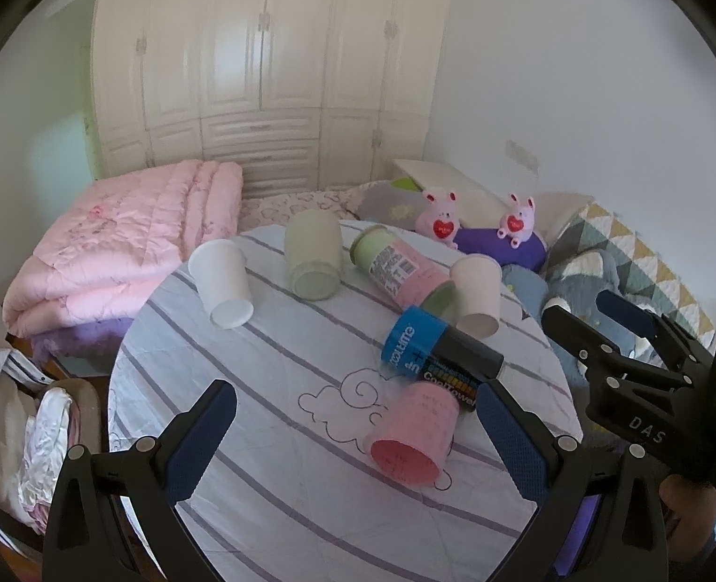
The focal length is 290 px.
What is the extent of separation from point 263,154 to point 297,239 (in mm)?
1703

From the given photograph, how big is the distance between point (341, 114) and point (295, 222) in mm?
1708

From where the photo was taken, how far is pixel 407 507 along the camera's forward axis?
18.6 centimetres

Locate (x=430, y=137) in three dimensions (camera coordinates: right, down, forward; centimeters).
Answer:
(53.5, -113.2, 188.4)

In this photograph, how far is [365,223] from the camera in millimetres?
510

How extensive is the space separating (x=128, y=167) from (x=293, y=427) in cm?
214.9

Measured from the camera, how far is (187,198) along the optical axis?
957mm

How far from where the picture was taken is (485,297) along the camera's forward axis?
0.31 meters

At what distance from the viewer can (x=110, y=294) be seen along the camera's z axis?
621 mm

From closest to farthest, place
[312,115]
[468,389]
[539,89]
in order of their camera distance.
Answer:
[468,389]
[539,89]
[312,115]

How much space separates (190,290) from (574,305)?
2.882 ft

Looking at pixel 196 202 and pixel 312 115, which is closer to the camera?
pixel 196 202

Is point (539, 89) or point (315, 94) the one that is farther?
point (315, 94)

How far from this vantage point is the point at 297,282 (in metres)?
0.33

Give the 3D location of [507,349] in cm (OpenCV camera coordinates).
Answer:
(18.6, 7.1, 32.3)

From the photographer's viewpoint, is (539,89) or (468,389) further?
(539,89)

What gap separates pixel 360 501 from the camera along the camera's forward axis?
188mm

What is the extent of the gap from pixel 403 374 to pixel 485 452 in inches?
4.66

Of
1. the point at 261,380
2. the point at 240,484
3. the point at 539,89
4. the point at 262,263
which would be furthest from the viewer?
the point at 539,89

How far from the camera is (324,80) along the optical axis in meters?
1.49

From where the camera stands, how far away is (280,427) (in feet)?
0.76

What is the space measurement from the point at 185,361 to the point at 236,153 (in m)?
1.81

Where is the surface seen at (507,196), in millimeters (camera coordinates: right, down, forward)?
(772, -494, 1306)
